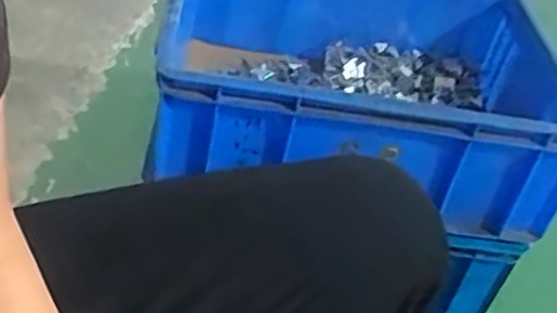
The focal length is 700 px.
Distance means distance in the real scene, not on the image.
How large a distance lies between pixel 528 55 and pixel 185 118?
16.32 inches

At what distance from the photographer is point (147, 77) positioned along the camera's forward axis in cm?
166.3

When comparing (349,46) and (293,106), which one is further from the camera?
(349,46)

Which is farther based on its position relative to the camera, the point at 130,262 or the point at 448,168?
the point at 448,168

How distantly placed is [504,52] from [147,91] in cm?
101.4

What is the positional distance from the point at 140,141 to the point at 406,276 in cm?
137.3

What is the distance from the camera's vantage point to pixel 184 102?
609mm

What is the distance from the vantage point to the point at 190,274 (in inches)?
21.66

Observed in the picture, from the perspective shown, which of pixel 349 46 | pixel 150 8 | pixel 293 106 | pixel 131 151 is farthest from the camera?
pixel 131 151

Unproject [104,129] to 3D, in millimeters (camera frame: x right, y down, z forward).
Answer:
(-442, -69, 1779)

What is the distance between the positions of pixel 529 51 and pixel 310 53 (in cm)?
27.0

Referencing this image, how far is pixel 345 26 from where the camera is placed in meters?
0.909

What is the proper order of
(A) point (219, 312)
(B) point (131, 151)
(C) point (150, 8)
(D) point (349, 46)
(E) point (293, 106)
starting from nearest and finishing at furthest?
1. (A) point (219, 312)
2. (E) point (293, 106)
3. (D) point (349, 46)
4. (C) point (150, 8)
5. (B) point (131, 151)

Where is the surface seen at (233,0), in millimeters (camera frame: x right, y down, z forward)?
(-59, -203, 909)

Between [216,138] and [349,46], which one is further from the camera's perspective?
[349,46]

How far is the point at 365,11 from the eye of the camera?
0.900 metres

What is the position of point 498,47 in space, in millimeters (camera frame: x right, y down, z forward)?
(270, -134, 853)

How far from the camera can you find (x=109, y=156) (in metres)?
1.788

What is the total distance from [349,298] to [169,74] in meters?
0.247

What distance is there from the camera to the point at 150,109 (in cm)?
168.5

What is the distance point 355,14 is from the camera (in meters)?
0.905

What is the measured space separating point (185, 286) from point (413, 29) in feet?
1.662

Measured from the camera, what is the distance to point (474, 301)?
77.9 cm
